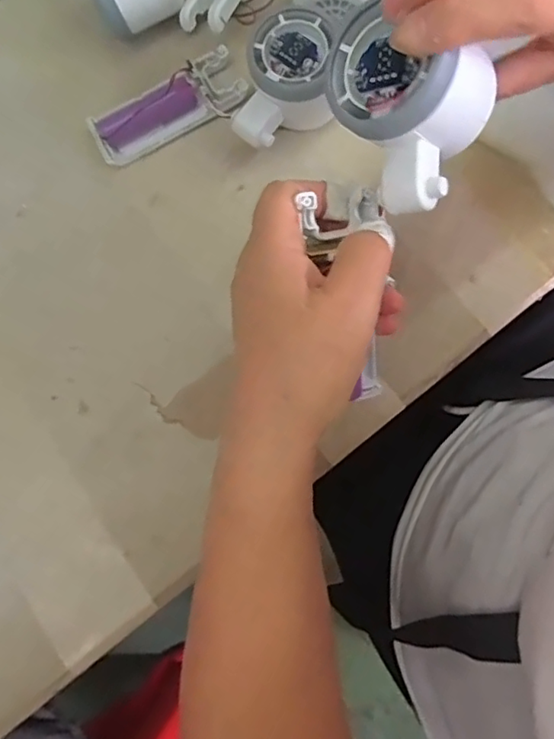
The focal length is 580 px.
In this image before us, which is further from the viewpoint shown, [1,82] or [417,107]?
[1,82]

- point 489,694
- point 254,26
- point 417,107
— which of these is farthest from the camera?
point 254,26

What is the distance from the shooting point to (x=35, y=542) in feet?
1.154

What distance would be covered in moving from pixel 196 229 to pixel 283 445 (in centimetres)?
18.9

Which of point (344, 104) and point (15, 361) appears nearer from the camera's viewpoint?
point (344, 104)

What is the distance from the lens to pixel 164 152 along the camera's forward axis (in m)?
0.375

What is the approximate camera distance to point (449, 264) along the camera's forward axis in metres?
0.343

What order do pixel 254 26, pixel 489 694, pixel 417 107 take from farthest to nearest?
1. pixel 254 26
2. pixel 489 694
3. pixel 417 107

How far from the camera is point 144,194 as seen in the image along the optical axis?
372mm

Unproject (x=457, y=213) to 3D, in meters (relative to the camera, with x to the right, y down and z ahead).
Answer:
(0.112, -0.097, 0.340)

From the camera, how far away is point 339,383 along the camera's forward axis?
22.2 centimetres

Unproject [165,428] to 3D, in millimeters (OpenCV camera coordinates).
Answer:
(-64, 32, 352)

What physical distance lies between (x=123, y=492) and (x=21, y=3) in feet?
1.157

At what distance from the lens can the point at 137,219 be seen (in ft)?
1.216

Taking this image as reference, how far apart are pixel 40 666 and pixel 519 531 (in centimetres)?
27.5

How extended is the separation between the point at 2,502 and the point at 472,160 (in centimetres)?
34.4

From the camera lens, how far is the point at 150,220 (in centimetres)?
37.0

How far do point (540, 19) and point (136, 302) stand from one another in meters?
0.269

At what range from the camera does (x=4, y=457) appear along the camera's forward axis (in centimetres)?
35.8

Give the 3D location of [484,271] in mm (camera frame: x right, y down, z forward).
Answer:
(129, -62, 344)

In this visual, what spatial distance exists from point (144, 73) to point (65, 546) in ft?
0.999

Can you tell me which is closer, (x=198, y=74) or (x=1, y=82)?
(x=198, y=74)

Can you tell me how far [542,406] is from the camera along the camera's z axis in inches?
15.35
